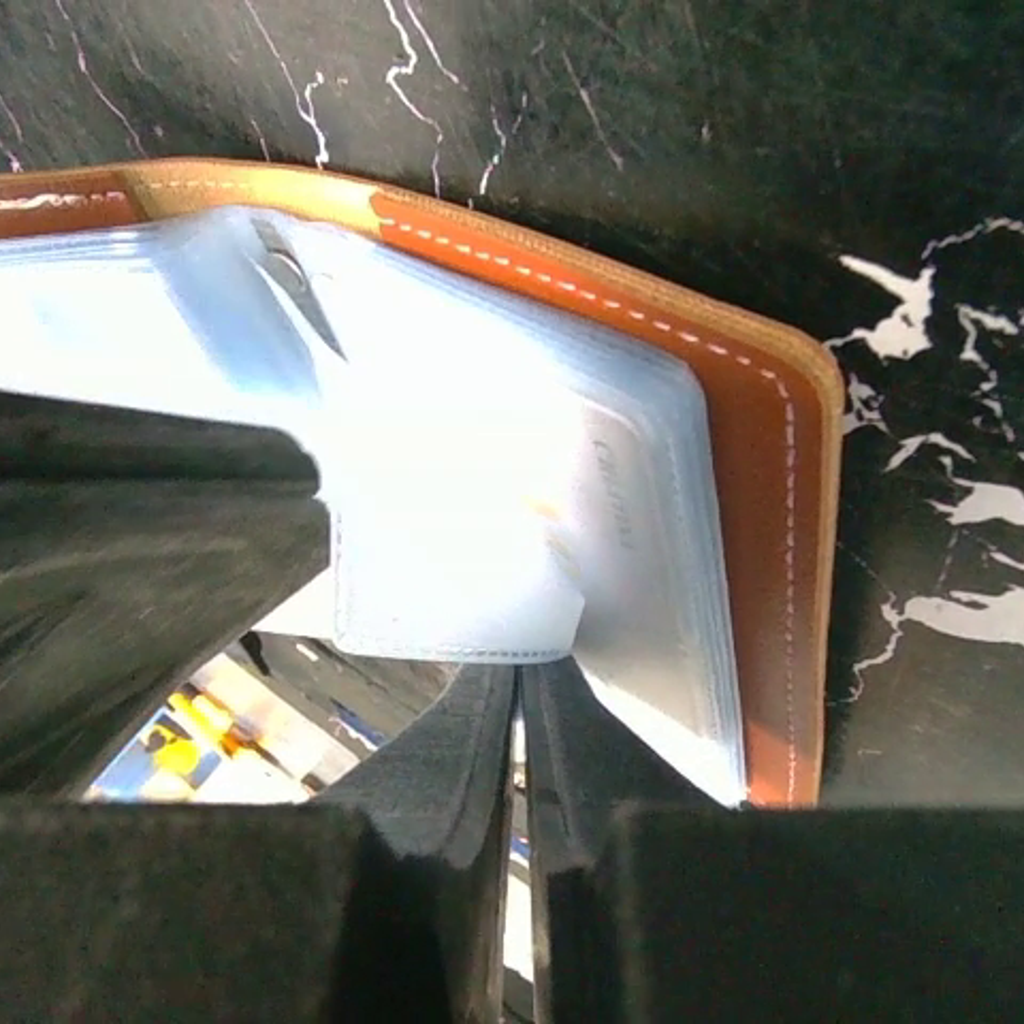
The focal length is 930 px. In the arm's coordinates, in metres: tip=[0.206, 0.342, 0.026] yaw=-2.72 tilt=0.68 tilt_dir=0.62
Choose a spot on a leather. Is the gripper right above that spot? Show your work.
Leather: at (764, 372)
Where the gripper would land: (562, 589)
Error right in the image ≈ 0.023 m
Error up in the image ≈ 0.075 m
Image right, in the arm's axes = (cos(yaw), sin(yaw)) = (cos(-2.72), sin(-2.72)) = (-0.912, -0.409)
Image up, in the arm's axes = (-sin(yaw), cos(yaw)) = (0.409, -0.912)
Move = error right * image right + error up * image up = 0.023 * (-0.912, -0.409) + 0.075 * (0.409, -0.912) = (0.010, -0.078) m
Target = tip + move = (0.206, 0.342) + (0.010, -0.078) = (0.216, 0.264) m
Distance to move = sqrt(0.010^2 + (-0.078)^2) = 0.079 m
Lined up (within 0.02 m)? 0.079 >= 0.02, so no
